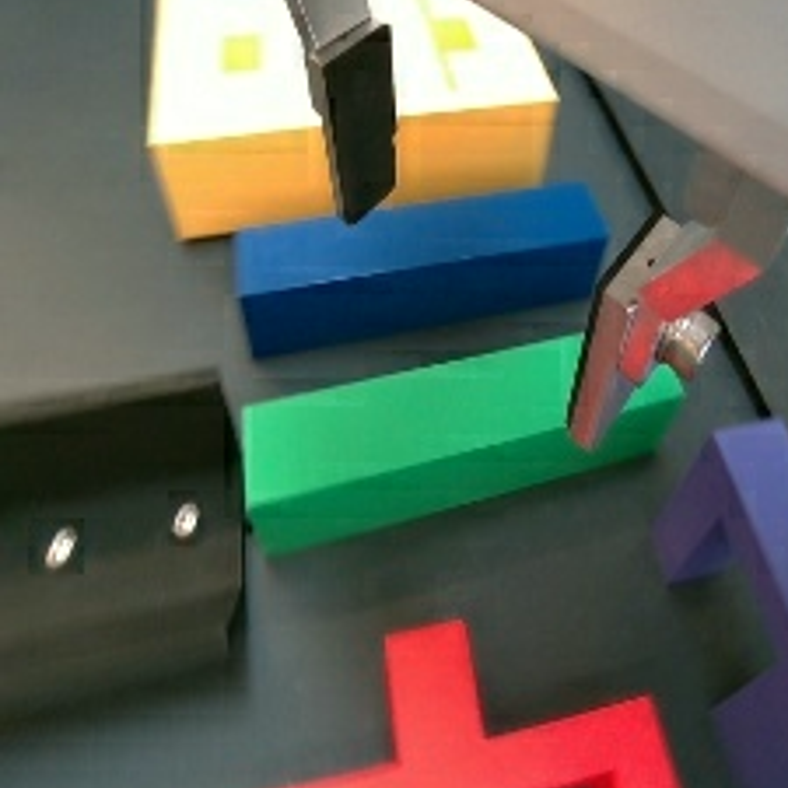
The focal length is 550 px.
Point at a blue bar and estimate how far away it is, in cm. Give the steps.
Pixel: (309, 281)
Opposite edges: (241, 296), (607, 234)
Apparent span = sqrt((607 - 241)**2 + (296 - 234)**2) = 371 px
Real span ~ 19.4 cm
Distance from the camera = focal length * real span / apparent span = 550 * 19.4 / 371 = 28.8 cm
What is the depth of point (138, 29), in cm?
42.9
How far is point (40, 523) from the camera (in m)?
0.24
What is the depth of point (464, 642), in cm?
20.2
